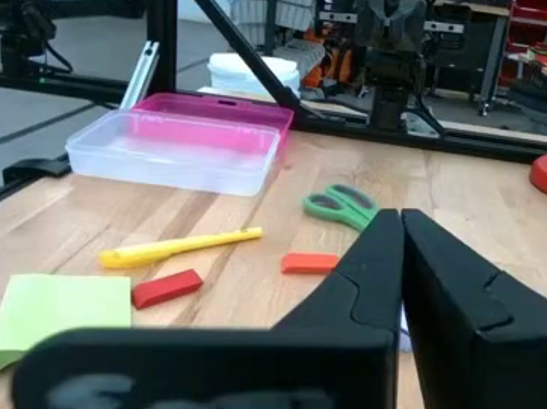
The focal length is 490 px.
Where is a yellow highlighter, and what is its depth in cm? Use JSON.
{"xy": [127, 257], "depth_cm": 38.6}
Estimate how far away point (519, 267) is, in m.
0.460
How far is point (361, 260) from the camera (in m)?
0.079
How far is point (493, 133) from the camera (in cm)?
84.1
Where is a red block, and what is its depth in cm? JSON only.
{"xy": [154, 292], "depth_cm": 35.3}
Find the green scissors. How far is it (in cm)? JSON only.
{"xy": [342, 204], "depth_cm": 51.8}
